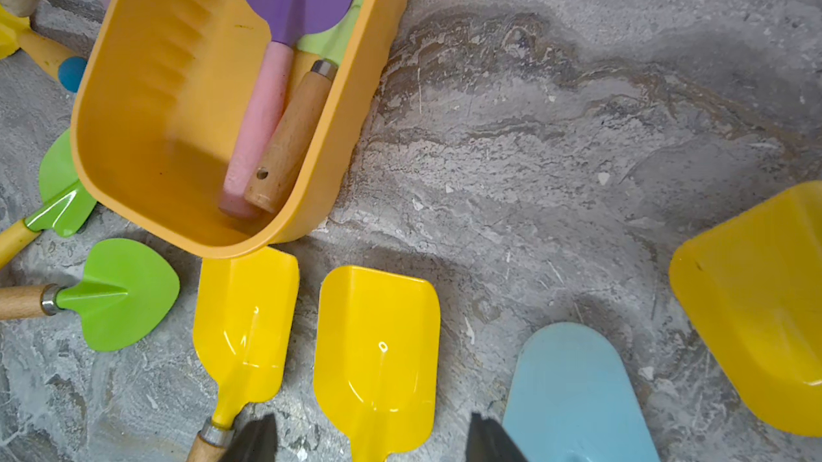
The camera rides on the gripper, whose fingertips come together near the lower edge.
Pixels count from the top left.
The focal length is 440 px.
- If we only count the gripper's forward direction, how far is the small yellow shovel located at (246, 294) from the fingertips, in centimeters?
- 14.9 centimeters.
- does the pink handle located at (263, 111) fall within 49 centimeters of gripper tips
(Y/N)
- Y
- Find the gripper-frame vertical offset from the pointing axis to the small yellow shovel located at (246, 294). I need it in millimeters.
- Move 82 millimeters down.
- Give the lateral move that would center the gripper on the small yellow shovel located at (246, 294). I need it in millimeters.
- Should be 80 millimeters left.
